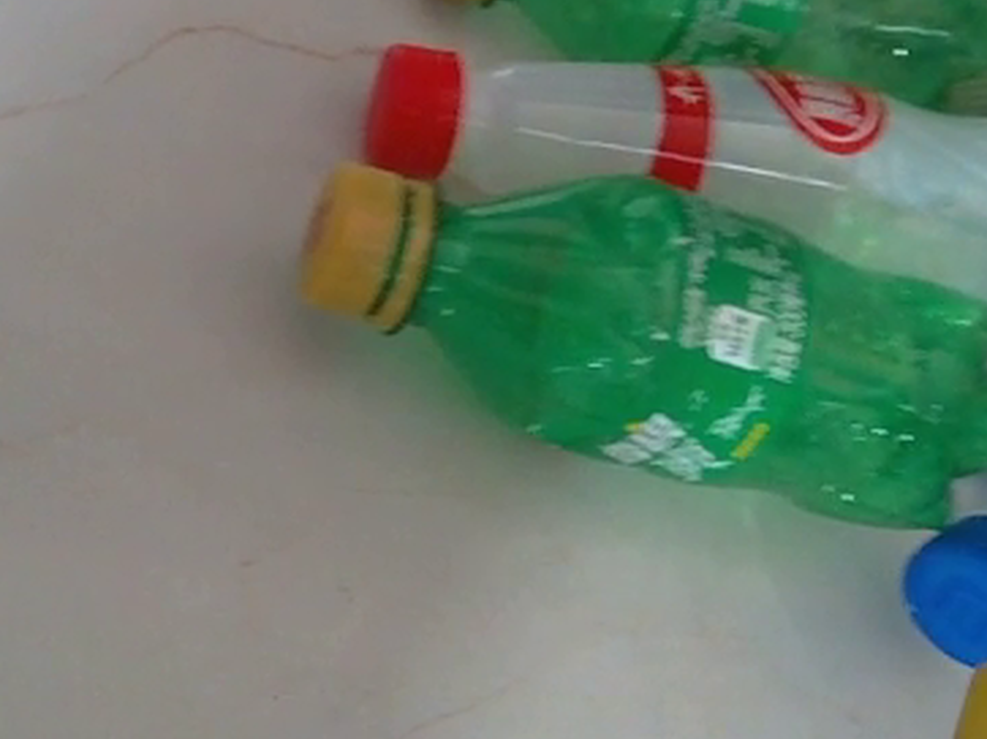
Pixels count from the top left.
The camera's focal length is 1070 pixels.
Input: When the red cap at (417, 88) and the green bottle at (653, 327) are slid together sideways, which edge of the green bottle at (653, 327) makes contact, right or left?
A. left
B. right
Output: A. left
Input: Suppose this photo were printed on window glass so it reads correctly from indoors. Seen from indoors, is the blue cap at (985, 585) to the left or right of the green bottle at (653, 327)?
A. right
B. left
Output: A. right
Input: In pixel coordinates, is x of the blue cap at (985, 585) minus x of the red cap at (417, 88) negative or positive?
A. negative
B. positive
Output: B. positive
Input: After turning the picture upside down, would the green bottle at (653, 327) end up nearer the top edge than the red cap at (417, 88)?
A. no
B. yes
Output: B. yes
